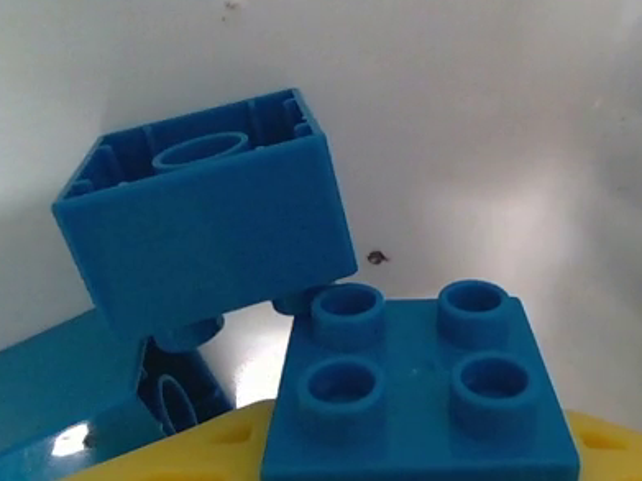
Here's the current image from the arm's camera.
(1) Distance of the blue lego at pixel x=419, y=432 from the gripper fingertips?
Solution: 2.9 centimeters.
